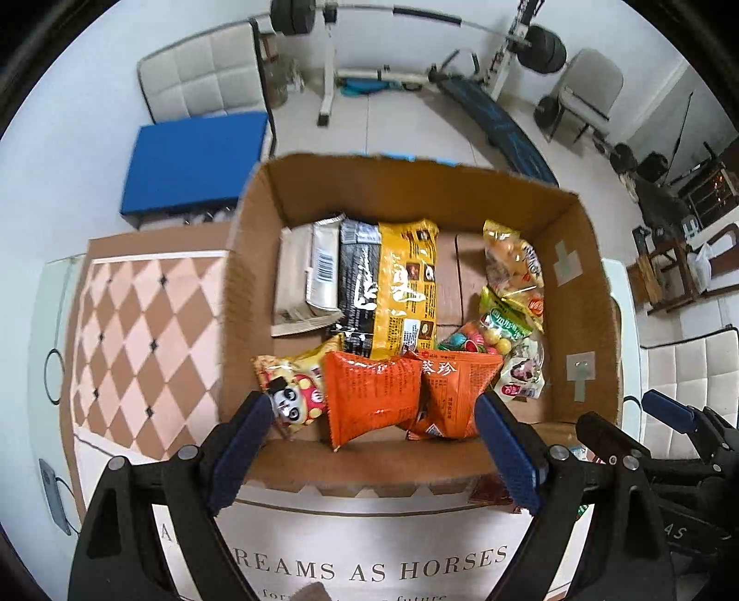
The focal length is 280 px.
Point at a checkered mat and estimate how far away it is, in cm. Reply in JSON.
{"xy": [142, 333], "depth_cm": 27.4}
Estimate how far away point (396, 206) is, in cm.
28.3
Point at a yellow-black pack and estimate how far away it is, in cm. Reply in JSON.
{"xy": [407, 287], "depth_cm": 26.3}
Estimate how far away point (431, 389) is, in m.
0.245
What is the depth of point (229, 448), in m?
0.076
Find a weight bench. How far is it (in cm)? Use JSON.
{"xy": [499, 120], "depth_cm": 117.8}
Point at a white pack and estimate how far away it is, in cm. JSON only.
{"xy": [309, 277], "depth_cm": 24.6}
